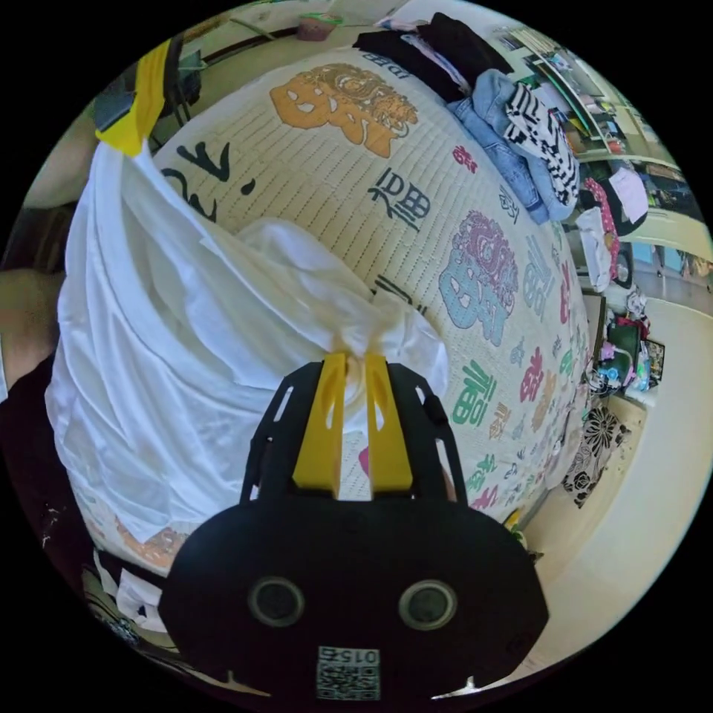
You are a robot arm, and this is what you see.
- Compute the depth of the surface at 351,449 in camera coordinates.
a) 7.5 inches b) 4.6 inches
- a
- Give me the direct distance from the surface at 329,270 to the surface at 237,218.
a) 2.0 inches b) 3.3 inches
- b
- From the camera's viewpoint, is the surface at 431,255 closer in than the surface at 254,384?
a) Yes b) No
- b
